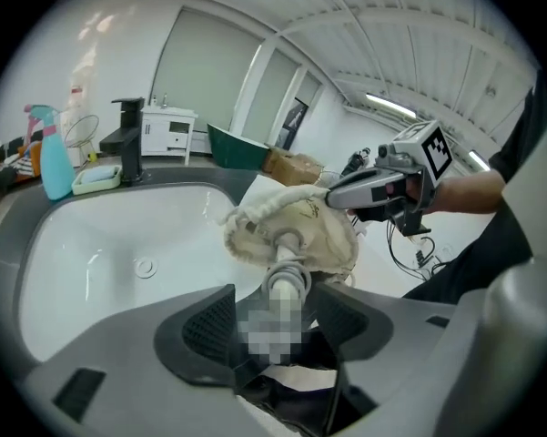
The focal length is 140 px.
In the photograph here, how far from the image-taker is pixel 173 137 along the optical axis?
1512 mm

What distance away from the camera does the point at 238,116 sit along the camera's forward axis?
7.382 feet

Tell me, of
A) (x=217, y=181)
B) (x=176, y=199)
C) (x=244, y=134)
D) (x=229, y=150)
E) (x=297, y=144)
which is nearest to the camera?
(x=176, y=199)

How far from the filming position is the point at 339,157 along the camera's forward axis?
3.87 metres

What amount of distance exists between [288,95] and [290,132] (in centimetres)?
102.5

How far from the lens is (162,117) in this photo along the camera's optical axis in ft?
4.12

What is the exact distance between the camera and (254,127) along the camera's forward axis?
8.711 feet

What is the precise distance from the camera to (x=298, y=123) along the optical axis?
10.702 ft

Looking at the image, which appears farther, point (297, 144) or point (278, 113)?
point (297, 144)

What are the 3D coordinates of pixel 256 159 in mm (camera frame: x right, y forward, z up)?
(-332, 2499, 1127)

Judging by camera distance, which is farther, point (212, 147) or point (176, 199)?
point (212, 147)

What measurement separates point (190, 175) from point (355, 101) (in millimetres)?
4983

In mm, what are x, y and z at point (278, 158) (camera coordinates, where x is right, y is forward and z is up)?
(109, 2642, 1209)

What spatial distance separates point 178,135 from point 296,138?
2.90 metres

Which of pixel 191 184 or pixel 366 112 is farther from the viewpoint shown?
pixel 366 112

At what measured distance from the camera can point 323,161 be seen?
4290 mm

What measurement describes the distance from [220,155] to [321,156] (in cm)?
336.6

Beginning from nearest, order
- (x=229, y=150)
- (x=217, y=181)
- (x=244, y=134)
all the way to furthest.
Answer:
(x=217, y=181), (x=229, y=150), (x=244, y=134)

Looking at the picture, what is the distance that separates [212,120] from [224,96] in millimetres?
505

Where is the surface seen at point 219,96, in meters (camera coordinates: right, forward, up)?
(-0.962, 1.875, 2.189)

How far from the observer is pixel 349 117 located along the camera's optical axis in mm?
3372

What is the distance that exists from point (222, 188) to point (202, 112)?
104.19 inches

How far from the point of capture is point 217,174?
390 millimetres
